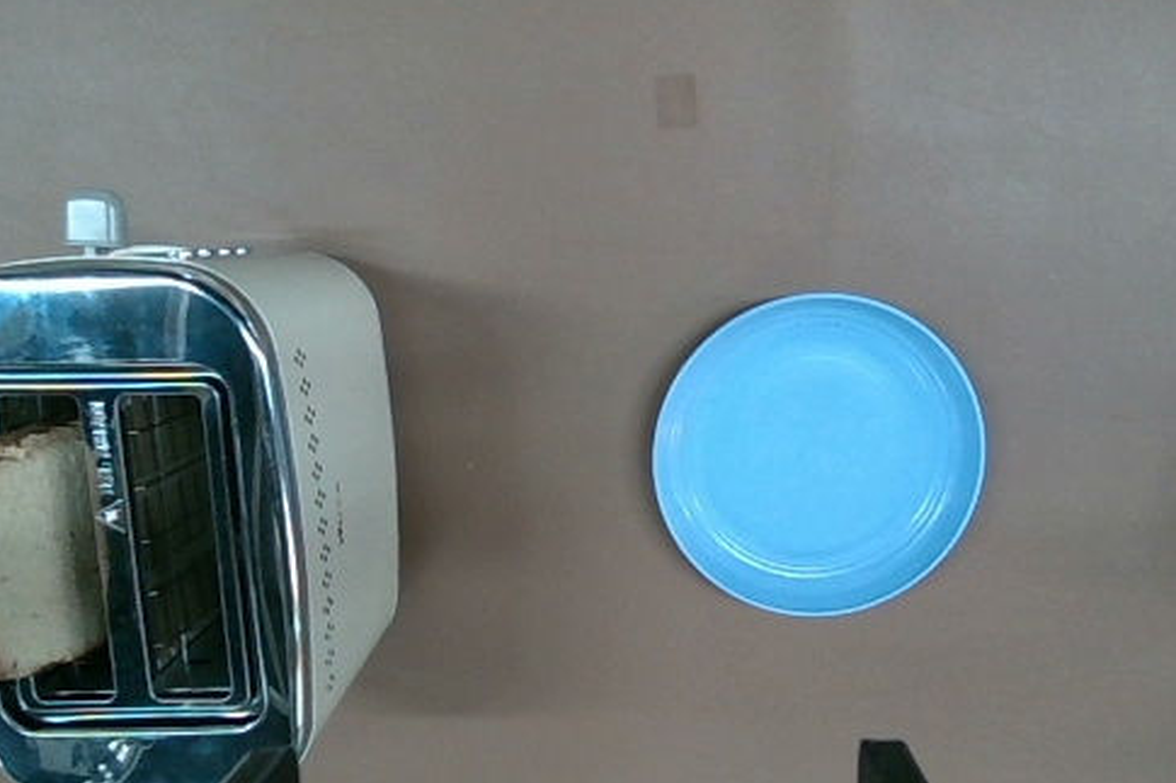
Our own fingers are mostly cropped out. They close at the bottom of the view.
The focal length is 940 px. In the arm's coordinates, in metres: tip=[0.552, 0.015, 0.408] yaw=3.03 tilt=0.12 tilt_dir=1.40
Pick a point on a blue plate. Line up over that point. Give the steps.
Blue plate: pixel (818, 442)
Going straight down, the gripper lands at: (633, 369)
Gap right in the picture: about 0.112 m
Gap up in the picture: about -0.047 m
Picture right, in the arm's axes = (cos(yaw), sin(yaw)) = (cos(3.03), sin(3.03)) = (-0.994, 0.111)
Picture up, in the arm's axes = (-sin(yaw), cos(yaw)) = (-0.111, -0.994)
Move = gap right * picture right + gap up * picture up = 0.112 * (-0.994, 0.111) + (-0.047) * (-0.111, -0.994) = (-0.106, 0.059) m
New position = tip + move = (0.552, 0.015) + (-0.106, 0.059) = (0.446, 0.074) m
Length of the move = sqrt((-0.106)^2 + 0.059^2) = 0.121 m
Lined up already (within 0.02 m)? 0.121 >= 0.02, so no
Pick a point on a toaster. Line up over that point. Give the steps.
Toaster: pixel (219, 376)
Going straight down, the gripper lands at: (633, 369)
Gap right in the picture: about -0.168 m
Gap up in the picture: about 0.029 m
Picture right, in the arm's axes = (cos(yaw), sin(yaw)) = (cos(3.03), sin(3.03)) = (-0.994, 0.111)
Picture up, in the arm's axes = (-sin(yaw), cos(yaw)) = (-0.111, -0.994)
Move = gap right * picture right + gap up * picture up = -0.168 * (-0.994, 0.111) + 0.029 * (-0.111, -0.994) = (0.164, -0.047) m
New position = tip + move = (0.552, 0.015) + (0.164, -0.047) = (0.716, -0.032) m
Length of the move = sqrt(0.164^2 + (-0.047)^2) = 0.171 m
Lined up already (within 0.02 m)? 0.171 >= 0.02, so no
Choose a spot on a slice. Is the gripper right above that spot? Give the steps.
Slice: pixel (3, 529)
Going straight down, the gripper lands at: (633, 369)
Gap right in the picture: about -0.251 m
Gap up in the picture: about -0.027 m
Picture right, in the arm's axes = (cos(yaw), sin(yaw)) = (cos(3.03), sin(3.03)) = (-0.994, 0.111)
Picture up, in the arm's axes = (-sin(yaw), cos(yaw)) = (-0.111, -0.994)
Move = gap right * picture right + gap up * picture up = -0.251 * (-0.994, 0.111) + (-0.027) * (-0.111, -0.994) = (0.252, -0.001) m
New position = tip + move = (0.552, 0.015) + (0.252, -0.001) = (0.804, 0.014) m
Length of the move = sqrt(0.252^2 + (-0.001)^2) = 0.252 m
Lined up (within 0.02 m)? 0.252 >= 0.02, so no
